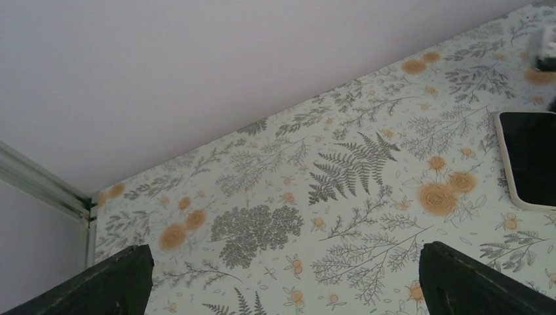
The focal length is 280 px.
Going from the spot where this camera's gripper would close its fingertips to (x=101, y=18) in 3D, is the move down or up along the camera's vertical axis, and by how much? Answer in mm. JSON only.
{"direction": "up", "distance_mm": 196}

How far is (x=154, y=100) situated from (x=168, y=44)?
0.299 ft

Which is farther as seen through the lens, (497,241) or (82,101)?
(82,101)

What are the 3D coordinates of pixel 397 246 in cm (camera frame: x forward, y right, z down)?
(33.6, 14.1, 10.6)

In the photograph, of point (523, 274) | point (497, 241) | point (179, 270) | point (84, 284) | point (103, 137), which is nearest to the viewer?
point (84, 284)

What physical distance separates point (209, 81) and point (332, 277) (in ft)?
1.071

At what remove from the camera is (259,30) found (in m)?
0.407

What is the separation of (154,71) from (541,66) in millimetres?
482

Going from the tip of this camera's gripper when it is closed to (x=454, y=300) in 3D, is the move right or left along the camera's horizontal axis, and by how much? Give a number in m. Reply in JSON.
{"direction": "right", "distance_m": 0.046}

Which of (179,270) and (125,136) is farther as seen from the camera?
(125,136)

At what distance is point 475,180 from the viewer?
36.2 cm

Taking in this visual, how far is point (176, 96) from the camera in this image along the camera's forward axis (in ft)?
1.431

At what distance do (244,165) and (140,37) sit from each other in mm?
229

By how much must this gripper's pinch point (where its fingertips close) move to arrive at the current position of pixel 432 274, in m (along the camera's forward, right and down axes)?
(-0.009, 0.045, 0.002)

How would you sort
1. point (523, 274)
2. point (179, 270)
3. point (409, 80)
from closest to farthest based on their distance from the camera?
point (523, 274) → point (179, 270) → point (409, 80)

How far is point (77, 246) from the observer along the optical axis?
46.5 centimetres

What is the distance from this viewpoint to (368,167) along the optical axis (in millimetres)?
408

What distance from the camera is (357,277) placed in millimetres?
325

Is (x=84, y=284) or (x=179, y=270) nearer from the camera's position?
(x=84, y=284)

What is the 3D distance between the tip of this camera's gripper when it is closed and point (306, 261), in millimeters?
272

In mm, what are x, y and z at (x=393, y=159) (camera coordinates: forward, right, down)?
(406, 164, 4)

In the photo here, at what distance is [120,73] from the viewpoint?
38.3 cm

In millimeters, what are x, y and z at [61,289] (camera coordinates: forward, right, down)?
(64, -50, 30)

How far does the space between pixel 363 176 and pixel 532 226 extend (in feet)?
0.633

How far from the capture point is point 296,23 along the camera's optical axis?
418mm

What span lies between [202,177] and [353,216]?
24.6 cm

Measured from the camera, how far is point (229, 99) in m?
0.476
